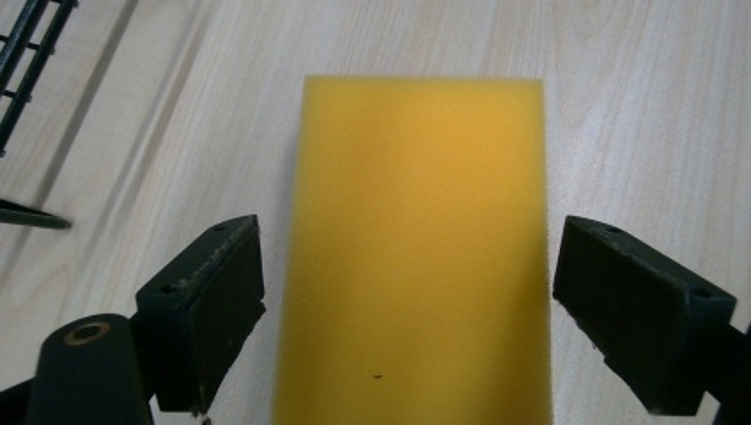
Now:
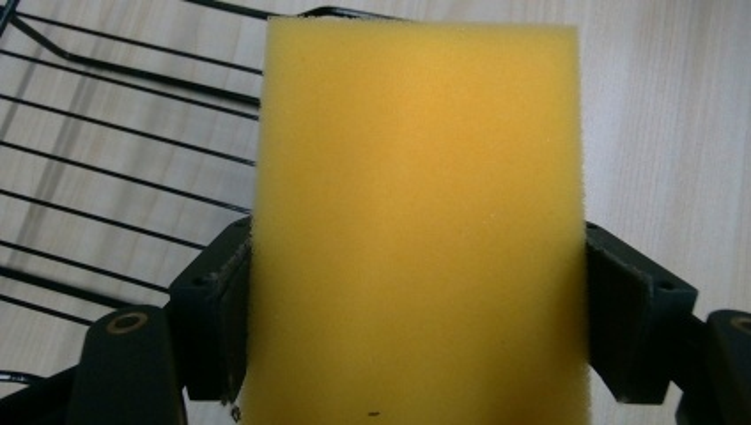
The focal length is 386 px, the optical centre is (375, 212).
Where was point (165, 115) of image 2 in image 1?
out of view
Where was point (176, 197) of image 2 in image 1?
out of view
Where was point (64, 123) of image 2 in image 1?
out of view
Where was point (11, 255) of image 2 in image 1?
out of view
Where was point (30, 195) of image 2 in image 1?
out of view
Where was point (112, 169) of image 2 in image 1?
out of view
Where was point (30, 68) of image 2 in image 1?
out of view
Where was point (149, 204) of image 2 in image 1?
out of view
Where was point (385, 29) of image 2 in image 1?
moved
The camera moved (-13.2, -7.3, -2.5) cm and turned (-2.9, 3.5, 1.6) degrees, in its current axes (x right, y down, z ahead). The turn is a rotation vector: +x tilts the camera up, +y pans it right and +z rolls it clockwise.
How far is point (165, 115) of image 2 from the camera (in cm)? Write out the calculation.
In image 1: out of view, so can't triangulate
Estimated depth: about 18.1 cm
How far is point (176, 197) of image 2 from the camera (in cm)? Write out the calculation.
In image 1: out of view, so can't triangulate
Estimated depth: about 17.5 cm
